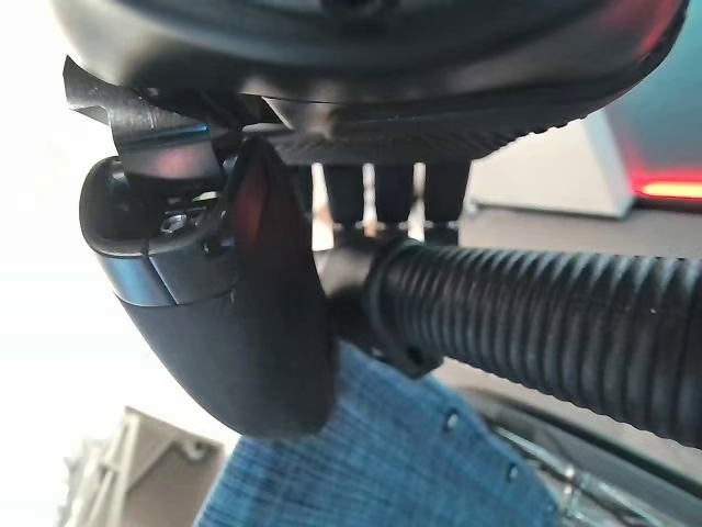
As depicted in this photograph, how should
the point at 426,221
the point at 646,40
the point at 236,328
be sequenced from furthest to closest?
the point at 426,221 > the point at 236,328 > the point at 646,40

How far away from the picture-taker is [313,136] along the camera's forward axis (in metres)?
0.07

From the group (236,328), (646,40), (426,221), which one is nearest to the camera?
(646,40)

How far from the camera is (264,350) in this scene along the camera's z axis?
70mm

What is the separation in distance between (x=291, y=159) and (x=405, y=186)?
0.170ft

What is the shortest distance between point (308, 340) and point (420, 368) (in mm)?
39

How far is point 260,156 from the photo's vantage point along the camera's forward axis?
0.06 meters

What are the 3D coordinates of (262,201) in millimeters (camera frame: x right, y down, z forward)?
(-16, -13, 60)

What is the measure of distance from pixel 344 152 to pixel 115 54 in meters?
0.04

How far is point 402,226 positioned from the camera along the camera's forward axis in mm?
131

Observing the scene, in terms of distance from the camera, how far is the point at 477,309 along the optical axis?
0.246ft

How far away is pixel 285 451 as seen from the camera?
0.519ft

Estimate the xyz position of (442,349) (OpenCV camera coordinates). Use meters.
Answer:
(0.023, 0.020, 0.084)

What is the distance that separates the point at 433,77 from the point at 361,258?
0.06 metres

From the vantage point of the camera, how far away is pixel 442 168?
0.11 m

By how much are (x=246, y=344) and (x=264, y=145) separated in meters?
0.04

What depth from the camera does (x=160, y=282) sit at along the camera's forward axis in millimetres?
55

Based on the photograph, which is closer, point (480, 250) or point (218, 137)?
point (218, 137)

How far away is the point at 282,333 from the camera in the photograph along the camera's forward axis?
0.233 feet

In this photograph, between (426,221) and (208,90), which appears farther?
(426,221)

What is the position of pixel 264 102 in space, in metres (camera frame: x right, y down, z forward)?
(-0.015, -0.029, 0.057)
